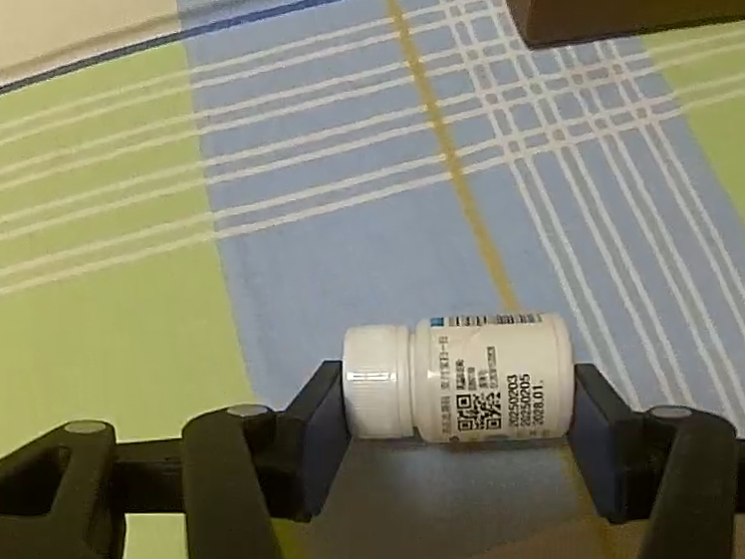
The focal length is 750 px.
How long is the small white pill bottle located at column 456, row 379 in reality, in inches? 1.8 in
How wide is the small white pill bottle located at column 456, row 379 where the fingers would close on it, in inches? 1.0 in
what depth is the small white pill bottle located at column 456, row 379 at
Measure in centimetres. 14.1 cm
